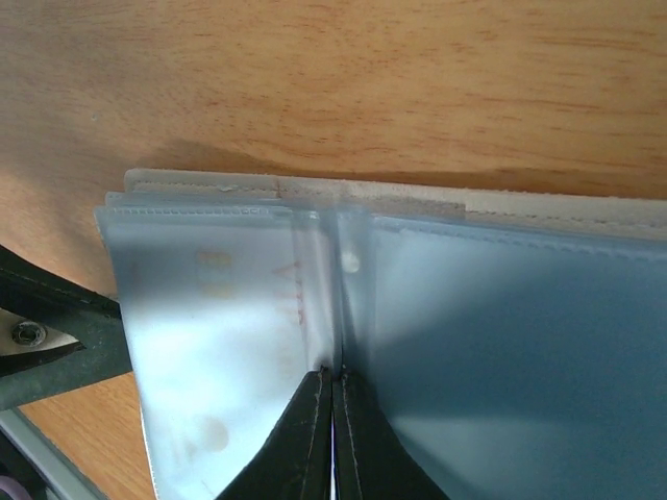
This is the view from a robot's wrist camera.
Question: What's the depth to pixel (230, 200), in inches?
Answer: The camera sees pixel (230, 200) at a depth of 3.8 inches.

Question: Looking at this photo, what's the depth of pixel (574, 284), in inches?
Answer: Measured from the camera, pixel (574, 284) is 2.4 inches away.

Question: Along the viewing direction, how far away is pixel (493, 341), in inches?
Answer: In camera coordinates, pixel (493, 341) has a depth of 2.8 inches.

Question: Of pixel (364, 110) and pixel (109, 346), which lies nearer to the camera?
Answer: Of pixel (364, 110) and pixel (109, 346), the lower depth value goes to pixel (364, 110).

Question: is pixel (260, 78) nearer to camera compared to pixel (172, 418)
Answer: Yes.

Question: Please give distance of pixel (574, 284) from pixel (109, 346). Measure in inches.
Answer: The 3D distance between pixel (574, 284) and pixel (109, 346) comes to 4.3 inches.

